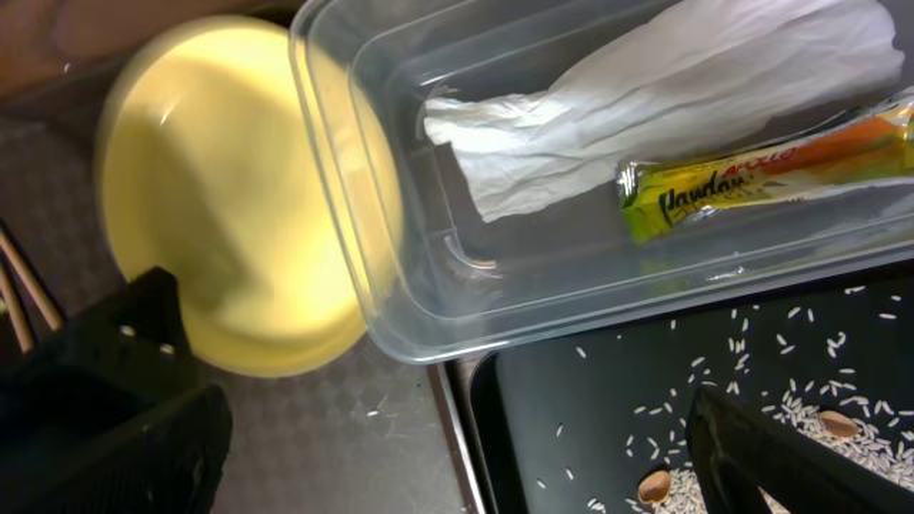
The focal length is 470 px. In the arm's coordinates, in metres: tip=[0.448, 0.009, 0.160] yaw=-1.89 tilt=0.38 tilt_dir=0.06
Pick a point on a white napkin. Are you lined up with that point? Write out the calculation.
White napkin: pixel (731, 62)
Where the gripper would land: (481, 343)
Gap right in the image ≈ 0.107 m
Gap up in the image ≈ 0.116 m
Image right, in the arm's axes = (cos(yaw), sin(yaw)) = (cos(-1.89), sin(-1.89)) = (-0.314, -0.949)
Image up, in the arm's axes = (-sin(yaw), cos(yaw)) = (0.949, -0.314)
Move = gap right × image right + gap up × image up = 0.107 × (-0.314, -0.949) + 0.116 × (0.949, -0.314) = (0.076, -0.138) m
Target = tip + move = (0.448, 0.009) + (0.076, -0.138) = (0.524, -0.129) m
Length of the move = √(0.076² + (-0.138)²) = 0.158 m
Lined up (within 0.02 m)? 0.158 ≥ 0.02, so no
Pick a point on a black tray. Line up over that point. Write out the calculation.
Black tray: pixel (540, 387)
Where the gripper would land: (481, 343)
Gap right in the image ≈ 0.024 m
Gap up in the image ≈ -0.051 m
Image right, in the arm's axes = (cos(yaw), sin(yaw)) = (cos(-1.89), sin(-1.89)) = (-0.314, -0.949)
Image up, in the arm's axes = (-sin(yaw), cos(yaw)) = (0.949, -0.314)
Move = gap right × image right + gap up × image up = 0.024 × (-0.314, -0.949) + (-0.051) × (0.949, -0.314) = (-0.056, -0.007) m
Target = tip + move = (0.448, 0.009) + (-0.056, -0.007) = (0.392, 0.002) m
Length of the move = √((-0.056)² + (-0.007)²) = 0.056 m
Lined up already (within 0.02 m)? 0.056 ≥ 0.02, so no
